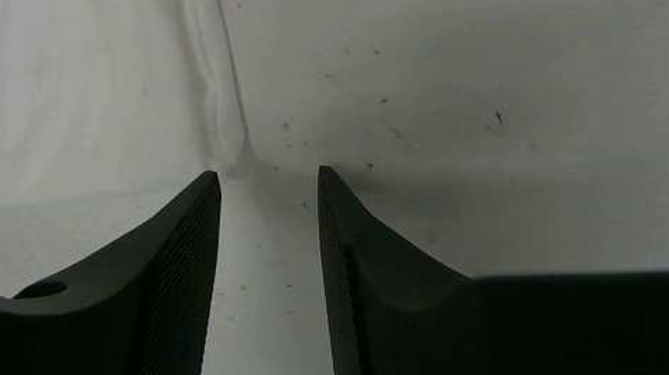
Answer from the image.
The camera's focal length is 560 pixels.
Relative to the gripper, how far over to the left or right is the white garment seen at (31, 54) in cm? Round it. Number only. Use signs: + is left. -> +9
What forward distance along the tool axis separates the fingertips from the white garment seen at (31, 54) in cm? Round it. Number only. -> 8
